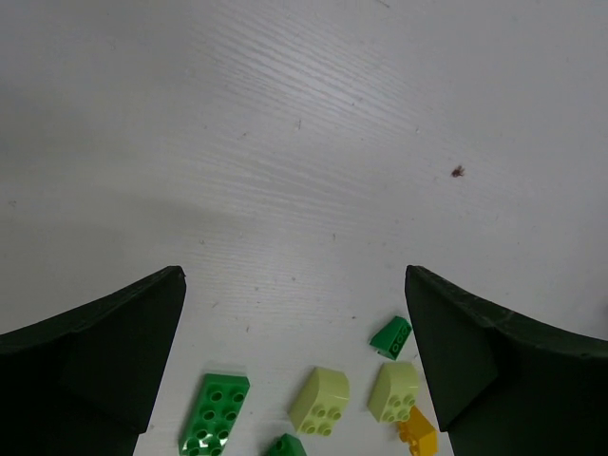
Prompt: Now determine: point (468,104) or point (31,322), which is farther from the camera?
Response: Point (468,104)

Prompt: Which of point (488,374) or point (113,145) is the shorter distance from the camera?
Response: Point (488,374)

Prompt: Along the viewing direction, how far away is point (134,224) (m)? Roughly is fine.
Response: Approximately 0.21 m

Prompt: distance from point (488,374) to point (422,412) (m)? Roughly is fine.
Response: Approximately 0.33 m

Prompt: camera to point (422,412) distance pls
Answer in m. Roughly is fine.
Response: Approximately 0.37 m

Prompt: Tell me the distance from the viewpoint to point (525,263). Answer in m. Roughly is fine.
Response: Approximately 0.35 m

